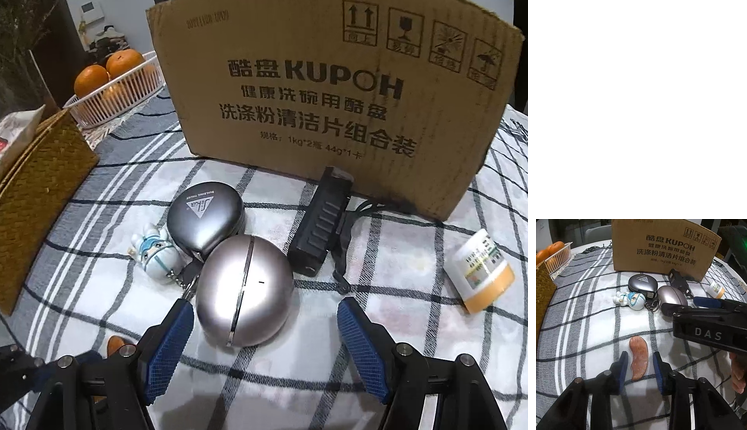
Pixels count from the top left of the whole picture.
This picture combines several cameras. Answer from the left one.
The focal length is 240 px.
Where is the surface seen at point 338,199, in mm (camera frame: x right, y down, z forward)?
(45, -10, 138)

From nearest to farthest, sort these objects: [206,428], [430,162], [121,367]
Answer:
[121,367], [206,428], [430,162]

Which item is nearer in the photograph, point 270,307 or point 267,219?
point 270,307

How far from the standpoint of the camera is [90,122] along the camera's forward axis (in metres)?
0.36

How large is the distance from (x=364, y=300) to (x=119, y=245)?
188mm

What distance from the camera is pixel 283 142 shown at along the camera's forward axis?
0.531ft

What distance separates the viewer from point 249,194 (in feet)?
0.61

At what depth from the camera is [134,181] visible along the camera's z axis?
222 millimetres

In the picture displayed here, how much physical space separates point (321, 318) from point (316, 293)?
0.60 inches

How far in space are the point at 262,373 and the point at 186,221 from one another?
100mm

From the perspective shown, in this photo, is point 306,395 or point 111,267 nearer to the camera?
point 306,395

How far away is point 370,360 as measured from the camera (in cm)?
6.7

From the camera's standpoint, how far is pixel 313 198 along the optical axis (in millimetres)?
142

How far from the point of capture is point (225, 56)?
123 millimetres

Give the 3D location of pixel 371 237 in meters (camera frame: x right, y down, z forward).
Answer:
(0.072, 0.014, 0.148)

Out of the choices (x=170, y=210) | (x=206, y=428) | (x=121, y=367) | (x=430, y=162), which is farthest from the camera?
(x=170, y=210)

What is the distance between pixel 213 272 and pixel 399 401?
3.88 inches

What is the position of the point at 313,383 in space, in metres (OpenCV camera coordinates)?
(0.026, 0.085, 0.099)

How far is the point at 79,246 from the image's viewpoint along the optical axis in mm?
180

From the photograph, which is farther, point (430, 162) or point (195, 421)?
point (430, 162)

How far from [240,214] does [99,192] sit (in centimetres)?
19.1

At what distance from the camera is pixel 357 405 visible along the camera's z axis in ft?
0.28

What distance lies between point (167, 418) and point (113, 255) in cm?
13.2
